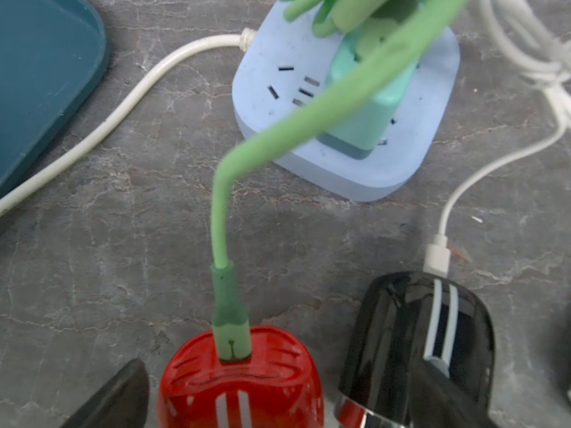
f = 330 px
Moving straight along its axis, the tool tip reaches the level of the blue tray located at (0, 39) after 145 millimetres.
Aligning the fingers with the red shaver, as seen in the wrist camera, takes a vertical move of 12 millimetres down.
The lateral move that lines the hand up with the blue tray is 164 millimetres to the left.
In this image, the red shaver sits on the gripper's left.
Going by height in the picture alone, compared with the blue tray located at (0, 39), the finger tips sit lower.
